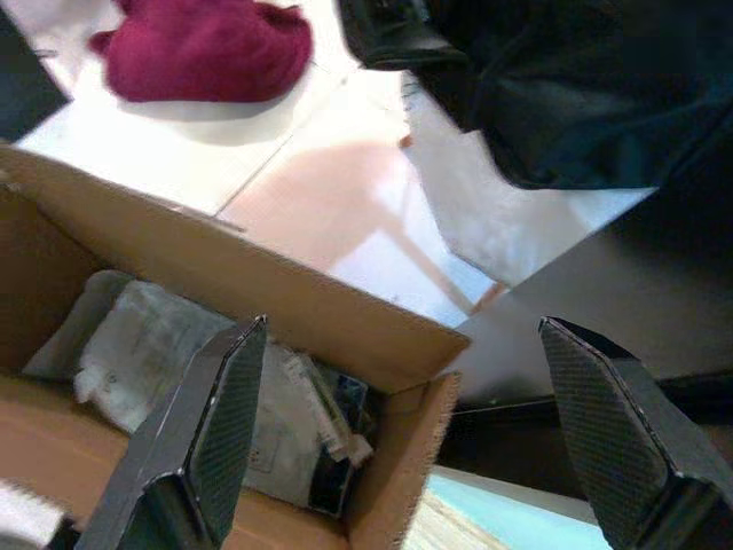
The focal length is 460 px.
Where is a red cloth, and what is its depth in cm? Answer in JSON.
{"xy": [204, 50], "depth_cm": 78.7}
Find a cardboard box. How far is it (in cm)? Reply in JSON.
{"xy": [70, 224], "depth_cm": 45.6}
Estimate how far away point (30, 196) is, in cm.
41.6
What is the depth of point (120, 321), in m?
0.526
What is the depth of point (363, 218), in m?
0.854
